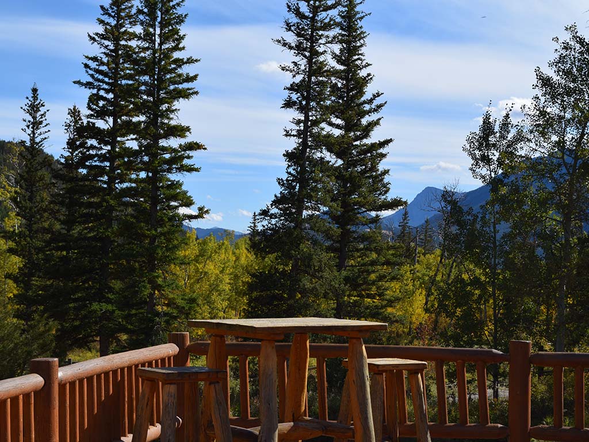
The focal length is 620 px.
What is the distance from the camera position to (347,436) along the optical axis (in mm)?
5027

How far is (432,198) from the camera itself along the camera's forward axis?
33.2 m

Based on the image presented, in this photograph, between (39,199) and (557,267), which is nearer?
(557,267)

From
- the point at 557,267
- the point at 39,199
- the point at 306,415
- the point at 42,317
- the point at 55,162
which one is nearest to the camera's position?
the point at 306,415

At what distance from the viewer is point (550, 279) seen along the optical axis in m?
20.5

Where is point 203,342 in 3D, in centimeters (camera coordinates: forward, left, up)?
(664, 97, -129)

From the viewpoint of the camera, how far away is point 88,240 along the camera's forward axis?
28.9m

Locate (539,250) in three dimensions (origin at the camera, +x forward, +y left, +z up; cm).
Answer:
(2300, -908, -108)

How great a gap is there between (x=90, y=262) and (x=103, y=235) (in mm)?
1572

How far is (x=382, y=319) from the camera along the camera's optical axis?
27531 mm

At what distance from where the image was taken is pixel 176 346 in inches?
256

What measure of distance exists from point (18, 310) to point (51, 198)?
626cm

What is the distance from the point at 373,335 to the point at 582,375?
21.1 meters

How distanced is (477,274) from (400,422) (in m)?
19.2

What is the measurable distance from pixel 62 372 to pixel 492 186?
21.5m

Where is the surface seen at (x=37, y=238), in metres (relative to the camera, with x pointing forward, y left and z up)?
(32.59, 13.50, -0.92)

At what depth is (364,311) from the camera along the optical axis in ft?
89.2

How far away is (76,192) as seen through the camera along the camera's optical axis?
28781mm

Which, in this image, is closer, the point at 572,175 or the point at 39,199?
the point at 572,175

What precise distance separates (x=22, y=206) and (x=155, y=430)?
2957cm

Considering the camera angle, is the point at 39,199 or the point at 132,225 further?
the point at 39,199

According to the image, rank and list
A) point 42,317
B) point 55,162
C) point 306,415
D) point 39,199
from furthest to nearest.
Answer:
point 55,162
point 39,199
point 42,317
point 306,415

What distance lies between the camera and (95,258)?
28.8 meters
